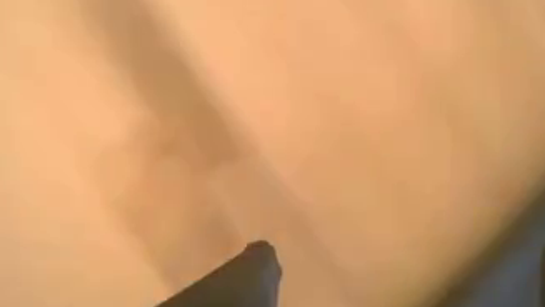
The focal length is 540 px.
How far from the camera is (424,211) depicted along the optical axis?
345 millimetres

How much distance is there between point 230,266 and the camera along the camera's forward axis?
96mm

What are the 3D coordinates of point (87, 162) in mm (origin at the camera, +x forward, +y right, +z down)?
(332, -103, 6)

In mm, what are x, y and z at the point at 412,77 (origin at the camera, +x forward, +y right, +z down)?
(369, 97, -52)

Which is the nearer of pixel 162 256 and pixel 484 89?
pixel 162 256

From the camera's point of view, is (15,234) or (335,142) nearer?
(15,234)

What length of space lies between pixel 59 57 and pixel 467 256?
0.915ft

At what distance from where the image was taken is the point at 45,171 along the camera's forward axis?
0.33m

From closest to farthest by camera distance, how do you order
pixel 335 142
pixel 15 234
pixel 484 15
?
pixel 15 234 → pixel 335 142 → pixel 484 15

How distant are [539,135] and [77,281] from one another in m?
0.31

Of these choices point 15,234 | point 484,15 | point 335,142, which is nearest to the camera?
point 15,234

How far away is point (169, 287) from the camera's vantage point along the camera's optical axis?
31.8 cm

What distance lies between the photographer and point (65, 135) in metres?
0.33

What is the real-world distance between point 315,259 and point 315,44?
14.2 cm

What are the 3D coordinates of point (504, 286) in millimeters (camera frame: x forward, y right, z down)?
(333, 152, 87)

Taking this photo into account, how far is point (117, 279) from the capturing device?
317 millimetres

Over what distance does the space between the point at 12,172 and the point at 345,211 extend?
0.19m

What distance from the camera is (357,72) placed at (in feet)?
1.20

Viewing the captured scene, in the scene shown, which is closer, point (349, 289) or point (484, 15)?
point (349, 289)

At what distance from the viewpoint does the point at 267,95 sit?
35.5 centimetres

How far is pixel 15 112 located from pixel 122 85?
2.30 inches

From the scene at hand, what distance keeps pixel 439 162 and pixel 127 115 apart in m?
0.20

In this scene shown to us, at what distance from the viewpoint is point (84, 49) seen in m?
0.35
